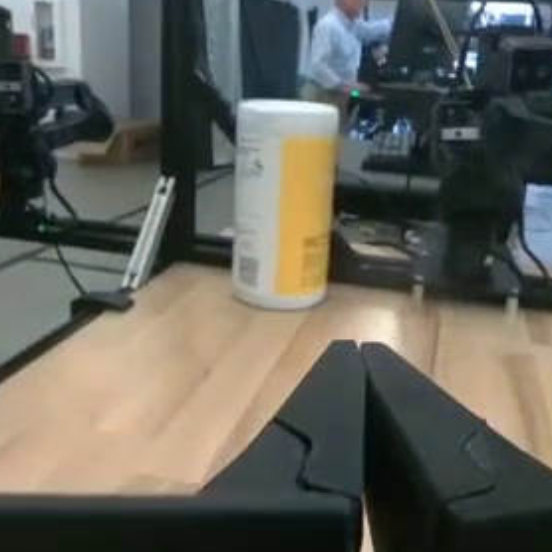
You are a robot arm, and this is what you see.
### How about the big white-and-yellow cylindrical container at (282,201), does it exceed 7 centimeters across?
Yes

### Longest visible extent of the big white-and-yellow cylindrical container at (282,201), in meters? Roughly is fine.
0.22 meters

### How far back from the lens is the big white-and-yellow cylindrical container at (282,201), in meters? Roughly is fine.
0.66 meters

